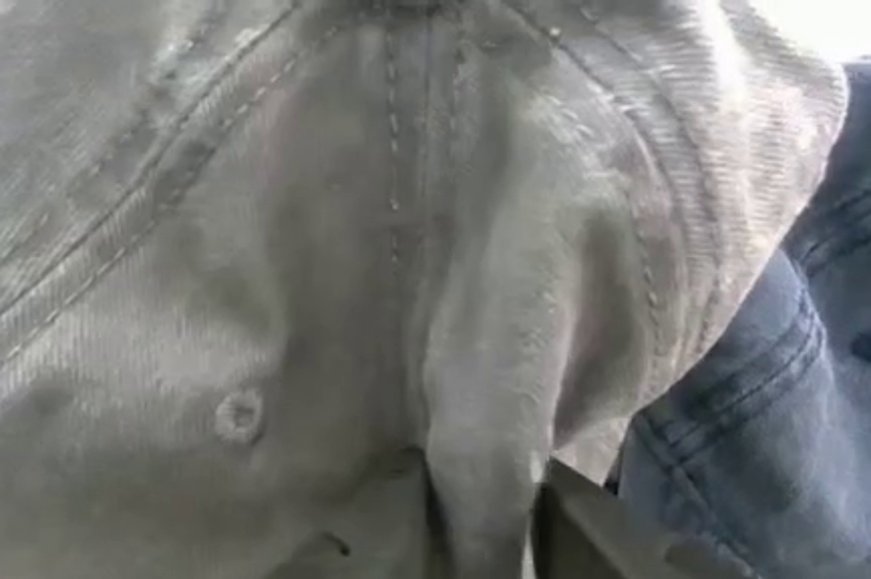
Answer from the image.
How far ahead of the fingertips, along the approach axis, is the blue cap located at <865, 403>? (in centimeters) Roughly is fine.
7
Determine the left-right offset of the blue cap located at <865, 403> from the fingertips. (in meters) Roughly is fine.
right: 0.11
